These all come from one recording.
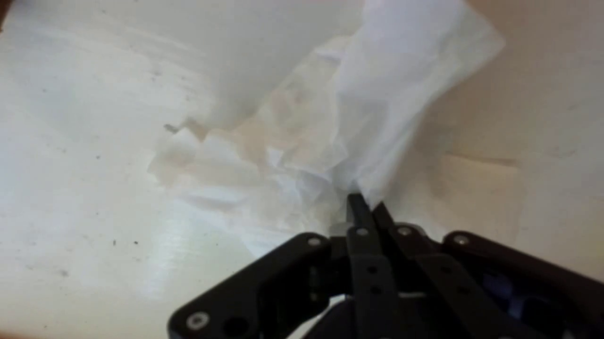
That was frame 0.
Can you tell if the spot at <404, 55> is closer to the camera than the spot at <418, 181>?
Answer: yes
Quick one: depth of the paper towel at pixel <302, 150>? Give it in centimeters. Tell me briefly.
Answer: Estimated at 16 cm.
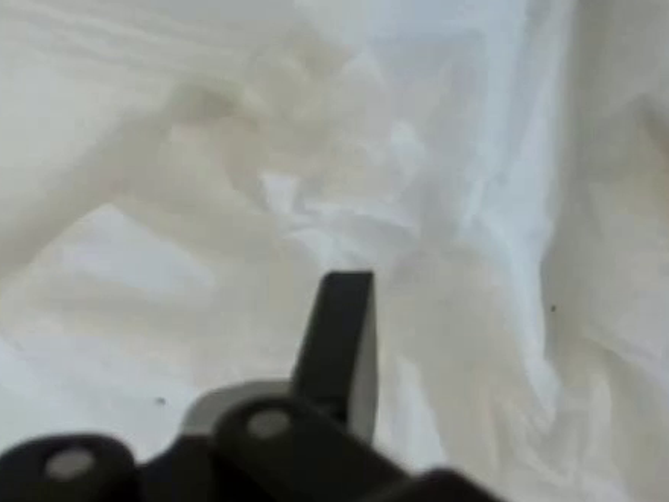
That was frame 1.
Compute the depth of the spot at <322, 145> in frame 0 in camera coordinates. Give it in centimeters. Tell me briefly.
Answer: Looks like 15 cm.
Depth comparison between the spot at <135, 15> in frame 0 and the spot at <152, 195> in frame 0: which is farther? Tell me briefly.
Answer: The spot at <152, 195> in frame 0 is more distant.
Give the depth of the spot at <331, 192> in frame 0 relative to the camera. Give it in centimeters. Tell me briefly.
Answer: The depth is 16 cm.
